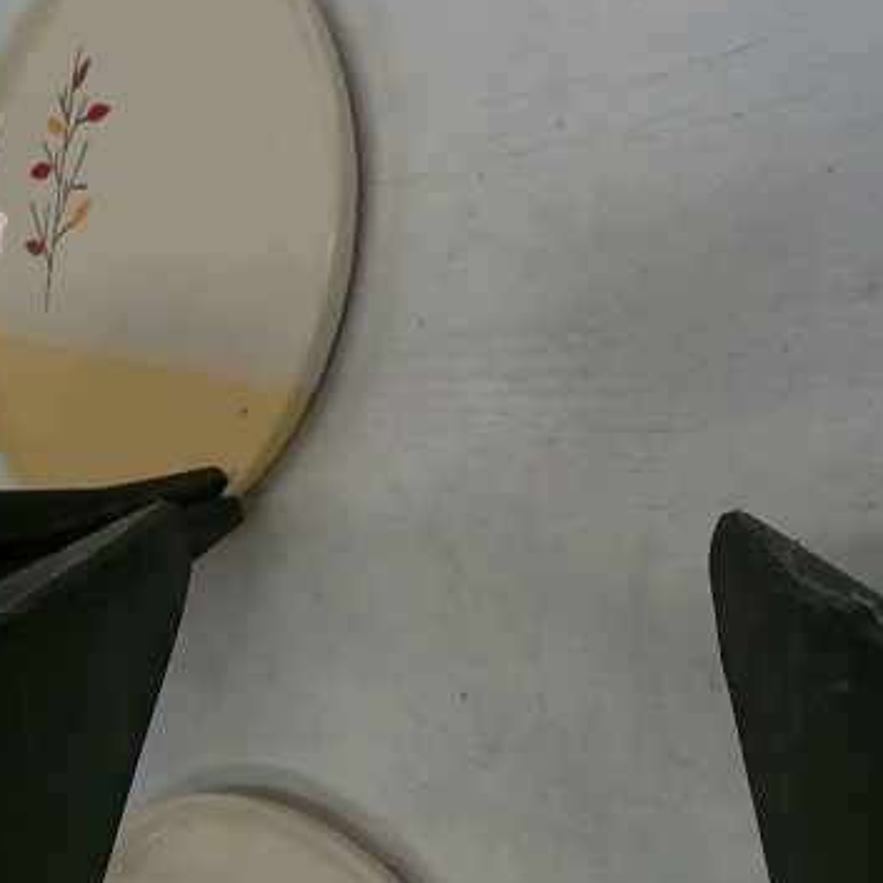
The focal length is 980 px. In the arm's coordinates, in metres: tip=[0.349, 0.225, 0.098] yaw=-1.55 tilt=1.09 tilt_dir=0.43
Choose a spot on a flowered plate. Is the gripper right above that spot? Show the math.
Flowered plate: pixel (156, 223)
Going straight down, the gripper lands at: (690, 523)
Gap right in the image ≈ -0.189 m
Gap up in the image ≈ 0.094 m
Image right, in the arm's axes = (cos(yaw), sin(yaw)) = (cos(-1.55), sin(-1.55)) = (0.021, -1.000)
Image up, in the arm's axes = (-sin(yaw), cos(yaw)) = (1.000, 0.021)
Move = gap right · image right + gap up · image up = -0.189 · (0.021, -1.000) + 0.094 · (1.000, 0.021) = (0.090, 0.191) m
Goal = tip + move = (0.349, 0.225) + (0.090, 0.191) = (0.439, 0.416) m
Distance to move = √(0.090² + 0.191²) = 0.211 m
Lined up (within 0.02 m)? 0.211 ≥ 0.02, so no
